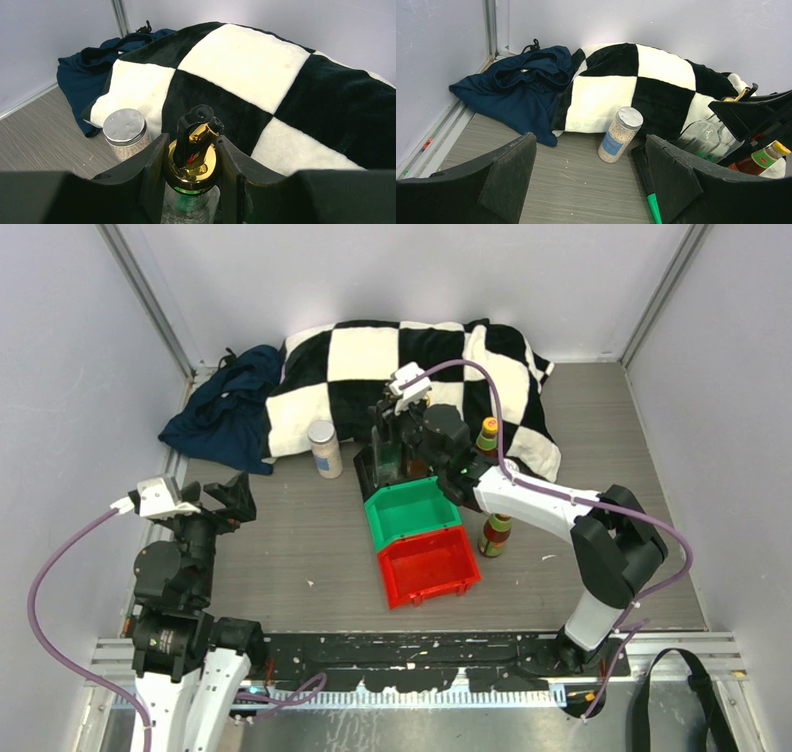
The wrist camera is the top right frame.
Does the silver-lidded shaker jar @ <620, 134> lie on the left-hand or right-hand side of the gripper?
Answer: right
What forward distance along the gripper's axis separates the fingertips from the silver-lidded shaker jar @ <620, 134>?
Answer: about 15.9 centimetres
